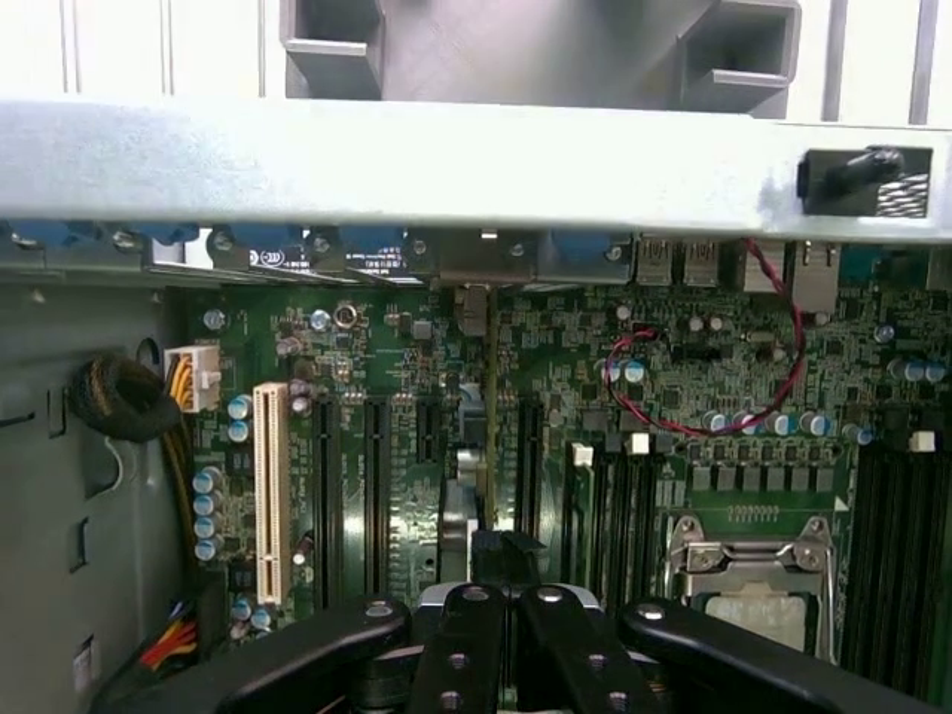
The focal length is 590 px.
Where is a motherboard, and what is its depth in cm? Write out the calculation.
Position in the image: (408, 393)
Endpoints: (197, 480), (882, 467)
Size in the image = √((882 − 197)² + (480 − 467)²) = 685 px
Physical size ≈ 28.0 cm
Distance = focal length × physical size ÷ size in the image = 590 × 28.0 ÷ 685 = 24.1 cm
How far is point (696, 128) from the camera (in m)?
0.082
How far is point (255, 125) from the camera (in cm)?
7.9
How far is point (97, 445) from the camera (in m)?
0.185
